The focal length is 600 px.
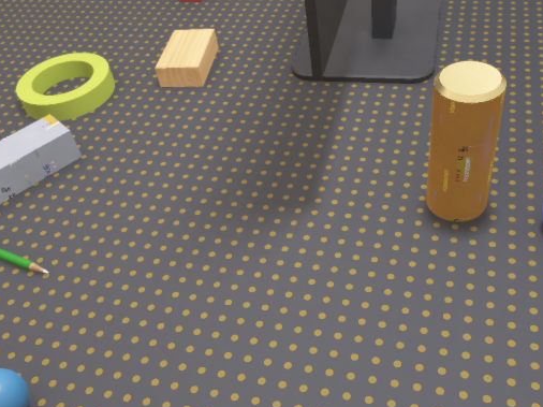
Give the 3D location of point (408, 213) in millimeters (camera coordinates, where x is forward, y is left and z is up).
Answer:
(536, -124, -9)

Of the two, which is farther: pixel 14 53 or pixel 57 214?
pixel 14 53

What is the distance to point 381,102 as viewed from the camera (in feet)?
2.165

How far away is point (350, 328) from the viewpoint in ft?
1.505

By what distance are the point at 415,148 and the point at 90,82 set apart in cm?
39.4

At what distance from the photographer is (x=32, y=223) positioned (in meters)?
0.596

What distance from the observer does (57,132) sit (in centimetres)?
63.6

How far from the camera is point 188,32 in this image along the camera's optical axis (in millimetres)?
772

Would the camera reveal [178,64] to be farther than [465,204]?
Yes

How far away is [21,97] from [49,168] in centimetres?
13.4

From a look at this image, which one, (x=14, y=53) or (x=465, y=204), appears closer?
(x=465, y=204)

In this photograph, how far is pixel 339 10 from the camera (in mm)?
517

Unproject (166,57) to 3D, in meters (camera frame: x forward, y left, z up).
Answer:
(0.734, 0.127, 0.177)

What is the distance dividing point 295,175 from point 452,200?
0.162 metres

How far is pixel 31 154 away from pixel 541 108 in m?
0.529

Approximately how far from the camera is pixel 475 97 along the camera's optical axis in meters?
0.427

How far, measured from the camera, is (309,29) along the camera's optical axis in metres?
0.440
